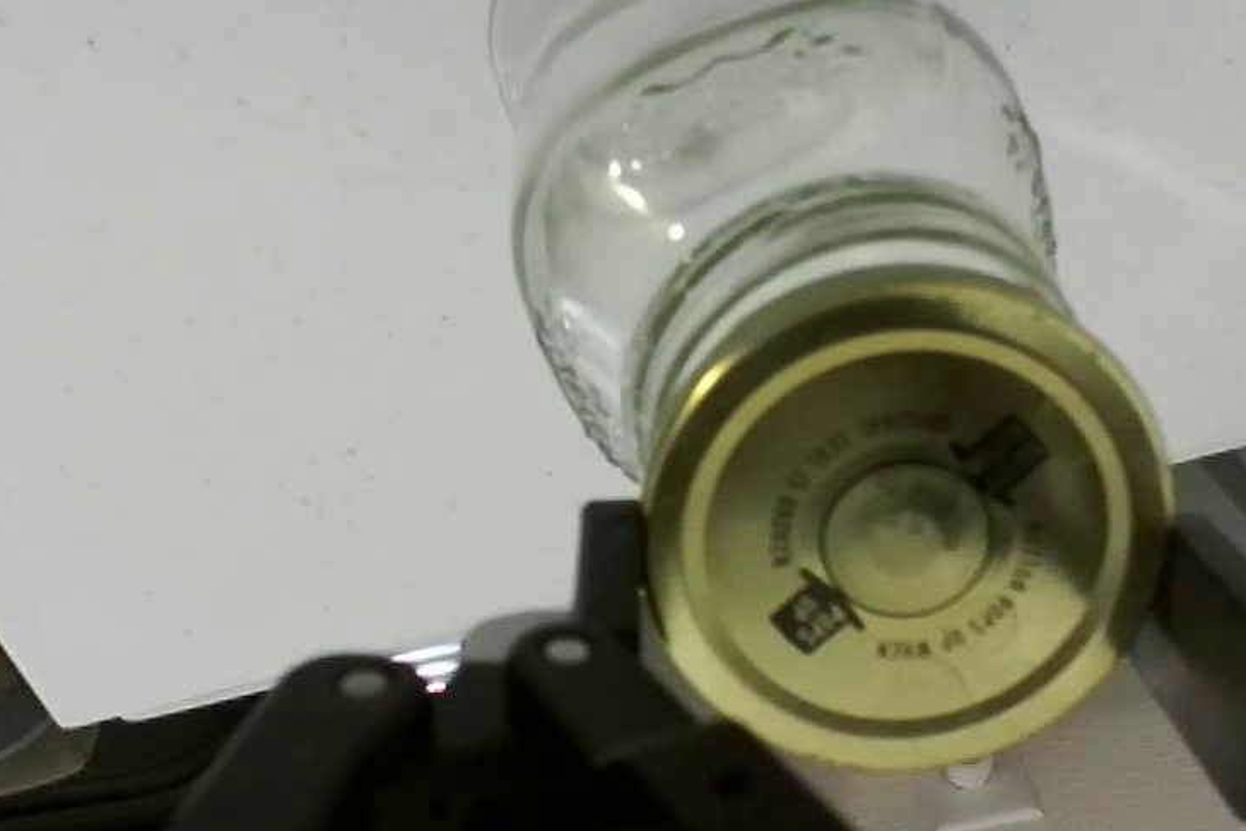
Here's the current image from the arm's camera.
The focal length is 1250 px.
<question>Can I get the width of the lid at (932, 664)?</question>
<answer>Roughly 6.3 centimetres.</answer>
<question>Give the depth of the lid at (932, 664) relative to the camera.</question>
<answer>Roughly 15.5 centimetres.</answer>
